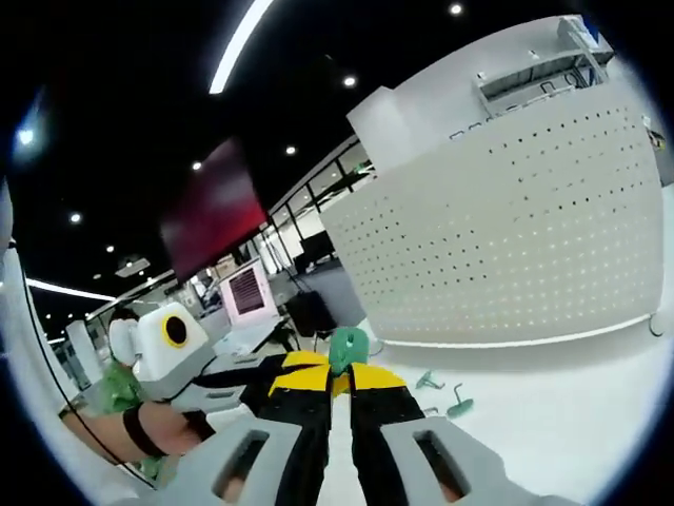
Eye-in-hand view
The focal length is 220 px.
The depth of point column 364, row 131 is 257cm.
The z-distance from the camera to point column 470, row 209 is 29cm.
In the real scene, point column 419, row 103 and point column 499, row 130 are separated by 272cm, point to point.
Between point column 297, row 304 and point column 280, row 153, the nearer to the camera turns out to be point column 297, row 304.
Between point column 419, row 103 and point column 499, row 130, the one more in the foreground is point column 499, row 130.
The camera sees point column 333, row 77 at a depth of 216cm.
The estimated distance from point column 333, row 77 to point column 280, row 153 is 180cm.
